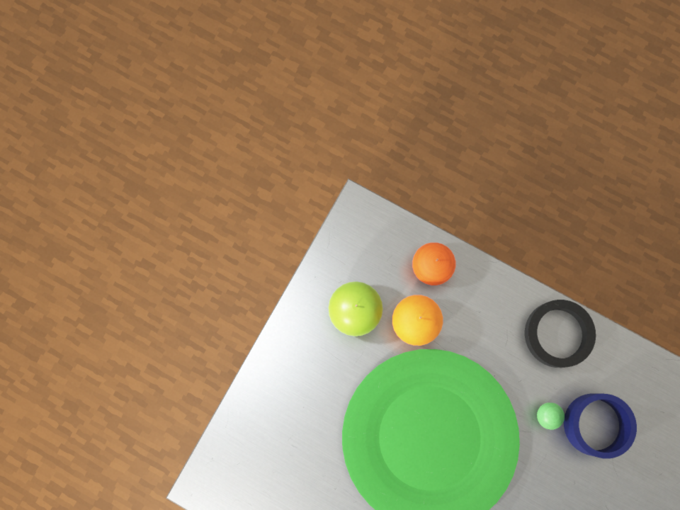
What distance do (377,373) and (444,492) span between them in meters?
0.201

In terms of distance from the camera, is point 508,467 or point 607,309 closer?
point 508,467

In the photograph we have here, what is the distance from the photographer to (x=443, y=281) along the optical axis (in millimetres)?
1175

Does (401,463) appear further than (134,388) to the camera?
No

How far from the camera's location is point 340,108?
2043 millimetres

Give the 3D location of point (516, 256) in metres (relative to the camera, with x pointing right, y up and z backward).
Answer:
(0.451, -0.005, -1.977)

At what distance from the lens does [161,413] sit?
1.903 meters

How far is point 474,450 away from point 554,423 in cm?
12.6

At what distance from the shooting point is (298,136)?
79.88 inches

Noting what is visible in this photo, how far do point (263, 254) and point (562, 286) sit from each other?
30.05 inches

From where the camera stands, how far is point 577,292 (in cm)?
196.2

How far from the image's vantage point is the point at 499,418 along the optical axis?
1167 millimetres

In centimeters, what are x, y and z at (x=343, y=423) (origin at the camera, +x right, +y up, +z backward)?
(0.6, -25.2, -116.1)

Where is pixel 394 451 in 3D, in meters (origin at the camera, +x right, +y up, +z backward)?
(0.083, -0.296, -1.165)

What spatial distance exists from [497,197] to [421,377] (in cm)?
93.3

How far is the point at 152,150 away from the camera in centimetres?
202.0

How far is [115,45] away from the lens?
2.070m

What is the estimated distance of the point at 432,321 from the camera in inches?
44.77

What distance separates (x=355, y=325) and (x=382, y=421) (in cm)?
16.0

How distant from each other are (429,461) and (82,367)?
1.084m

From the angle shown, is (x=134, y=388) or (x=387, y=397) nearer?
(x=387, y=397)
